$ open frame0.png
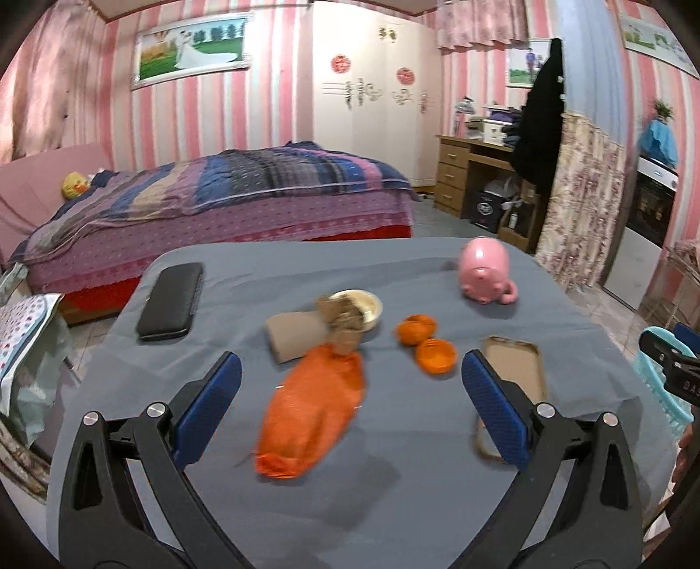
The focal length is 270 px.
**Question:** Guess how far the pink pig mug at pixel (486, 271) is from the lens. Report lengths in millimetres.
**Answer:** ~316 mm

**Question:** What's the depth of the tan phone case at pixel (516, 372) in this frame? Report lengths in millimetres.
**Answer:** ~233 mm

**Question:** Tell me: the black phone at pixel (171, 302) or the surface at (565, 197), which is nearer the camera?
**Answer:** the black phone at pixel (171, 302)

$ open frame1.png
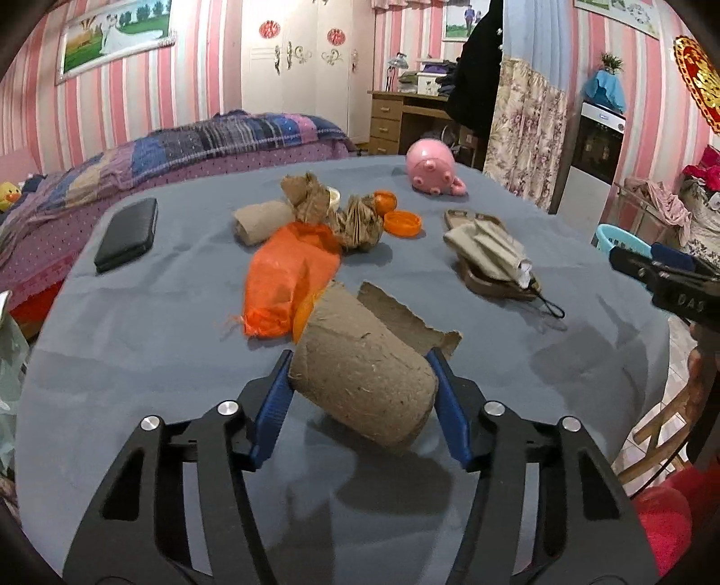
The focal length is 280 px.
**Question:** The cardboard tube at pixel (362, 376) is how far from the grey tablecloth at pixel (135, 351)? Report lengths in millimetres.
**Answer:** ~166 mm

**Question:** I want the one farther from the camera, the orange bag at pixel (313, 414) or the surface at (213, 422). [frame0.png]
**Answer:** the orange bag at pixel (313, 414)

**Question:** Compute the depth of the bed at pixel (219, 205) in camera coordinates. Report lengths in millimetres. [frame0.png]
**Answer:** ~963 mm

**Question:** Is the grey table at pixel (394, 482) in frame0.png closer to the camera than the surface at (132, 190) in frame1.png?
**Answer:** yes

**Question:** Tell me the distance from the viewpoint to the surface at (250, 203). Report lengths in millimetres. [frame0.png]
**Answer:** ~1016 mm

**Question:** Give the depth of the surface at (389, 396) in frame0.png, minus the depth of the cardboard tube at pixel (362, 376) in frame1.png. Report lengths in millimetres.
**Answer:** 132 mm

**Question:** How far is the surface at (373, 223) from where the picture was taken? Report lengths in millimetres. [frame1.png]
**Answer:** ~236 mm

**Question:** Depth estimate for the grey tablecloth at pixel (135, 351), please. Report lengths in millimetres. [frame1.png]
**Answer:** ~143 mm

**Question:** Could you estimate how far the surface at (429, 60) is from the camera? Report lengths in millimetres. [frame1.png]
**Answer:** ~1845 mm

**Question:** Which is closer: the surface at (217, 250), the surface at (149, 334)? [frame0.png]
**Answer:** the surface at (149, 334)

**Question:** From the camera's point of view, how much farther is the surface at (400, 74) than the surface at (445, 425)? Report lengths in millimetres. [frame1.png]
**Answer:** ~2157 mm

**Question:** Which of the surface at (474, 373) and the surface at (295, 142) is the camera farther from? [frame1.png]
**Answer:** the surface at (295, 142)

